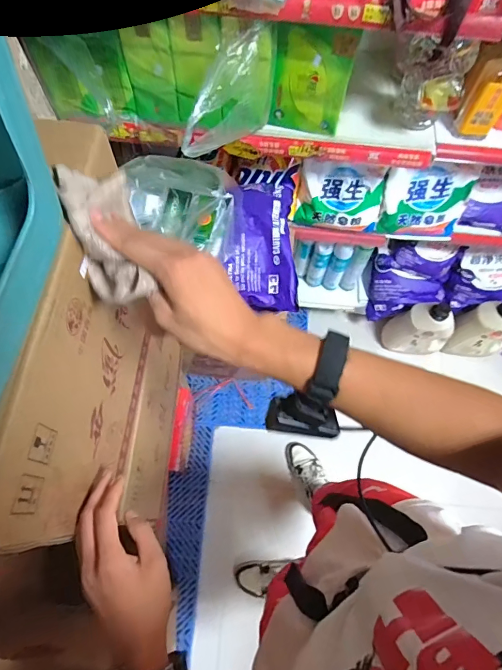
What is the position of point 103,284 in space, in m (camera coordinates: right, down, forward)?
(-0.138, -0.047, 0.386)

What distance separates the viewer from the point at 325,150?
0.974 m

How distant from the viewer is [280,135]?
95.9 cm

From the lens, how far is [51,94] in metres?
0.887

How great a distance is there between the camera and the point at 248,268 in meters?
0.910

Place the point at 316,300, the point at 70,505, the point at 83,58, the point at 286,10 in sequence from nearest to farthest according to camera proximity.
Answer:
the point at 70,505, the point at 286,10, the point at 83,58, the point at 316,300

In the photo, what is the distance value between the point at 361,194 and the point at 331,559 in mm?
935

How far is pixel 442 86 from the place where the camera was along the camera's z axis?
0.865 m

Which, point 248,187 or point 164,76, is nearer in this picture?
point 164,76

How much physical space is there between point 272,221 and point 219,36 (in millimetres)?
354

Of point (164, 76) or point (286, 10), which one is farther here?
point (164, 76)

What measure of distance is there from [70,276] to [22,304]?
7.4 centimetres

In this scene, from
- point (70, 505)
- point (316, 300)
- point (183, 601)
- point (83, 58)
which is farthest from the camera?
point (316, 300)

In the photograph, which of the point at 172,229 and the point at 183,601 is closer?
the point at 172,229

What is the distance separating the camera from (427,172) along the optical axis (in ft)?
3.720

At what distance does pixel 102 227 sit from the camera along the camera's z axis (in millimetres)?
353

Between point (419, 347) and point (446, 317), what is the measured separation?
8.67 inches

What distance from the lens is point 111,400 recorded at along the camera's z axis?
491mm

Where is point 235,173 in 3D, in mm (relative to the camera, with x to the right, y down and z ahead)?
(-45, -455, 1167)

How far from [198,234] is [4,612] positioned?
78.2 cm

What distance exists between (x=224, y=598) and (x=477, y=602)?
5.532 ft

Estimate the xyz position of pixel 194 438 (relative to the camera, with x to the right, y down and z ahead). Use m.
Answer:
(-0.203, 0.375, 1.494)

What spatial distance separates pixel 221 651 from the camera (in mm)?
1315
